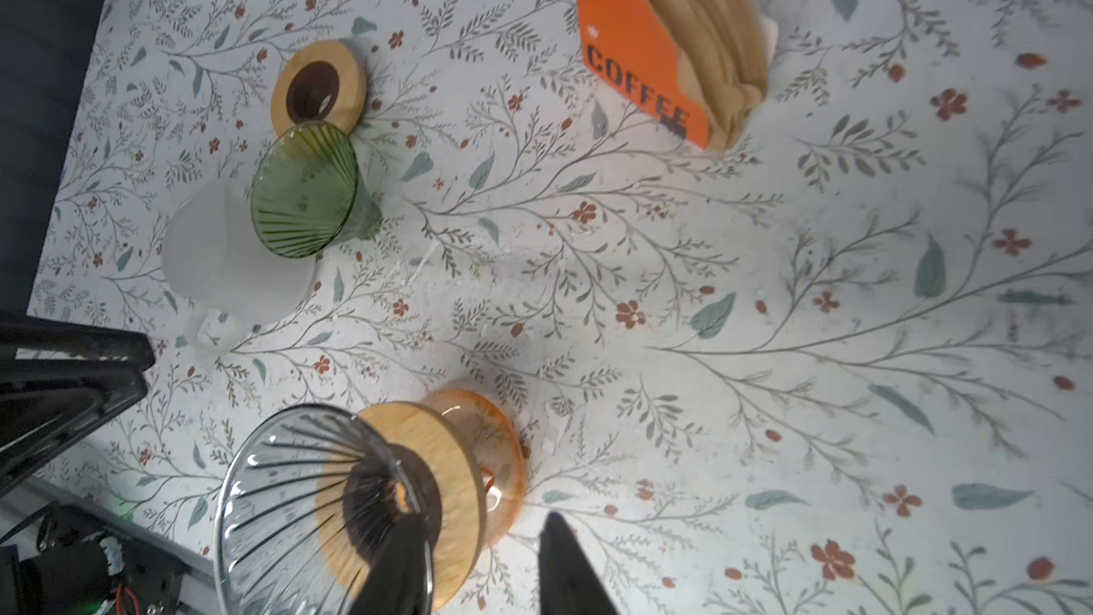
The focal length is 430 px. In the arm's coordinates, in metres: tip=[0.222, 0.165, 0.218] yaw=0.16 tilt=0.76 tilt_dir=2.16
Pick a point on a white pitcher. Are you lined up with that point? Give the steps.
White pitcher: pixel (219, 265)
Going straight down, the gripper lands at: (593, 436)
Offset right in the image ~ -0.254 m
Offset up in the image ~ 0.115 m
Image right, in the arm's axes = (cos(yaw), sin(yaw)) = (cos(0.16), sin(0.16)) = (0.987, 0.159)
Image up, in the arm's axes = (-sin(yaw), cos(yaw)) = (-0.159, 0.987)
Move = offset right * image right + offset up * image up = -0.254 * (0.987, 0.159) + 0.115 * (-0.159, 0.987) = (-0.269, 0.073) m
New position = tip + move = (0.222, 0.165) + (-0.269, 0.073) = (-0.047, 0.238) m
Distance to move = sqrt((-0.269)**2 + 0.073**2) = 0.279 m
Lined up (within 0.02 m)? 0.279 >= 0.02, so no
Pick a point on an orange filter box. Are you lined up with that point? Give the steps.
Orange filter box: pixel (628, 46)
Going straight down, the gripper lands at: (593, 436)
Offset right in the image ~ 0.043 m
Offset up in the image ~ 0.221 m
Image right, in the arm's axes = (cos(yaw), sin(yaw)) = (cos(0.16), sin(0.16)) = (0.987, 0.159)
Image up, in the arm's axes = (-sin(yaw), cos(yaw)) = (-0.159, 0.987)
Move = offset right * image right + offset up * image up = 0.043 * (0.987, 0.159) + 0.221 * (-0.159, 0.987) = (0.007, 0.225) m
New position = tip + move = (0.222, 0.165) + (0.007, 0.225) = (0.229, 0.390) m
Distance to move = sqrt(0.007**2 + 0.225**2) = 0.225 m
Lined up (within 0.02 m)? 0.225 >= 0.02, so no
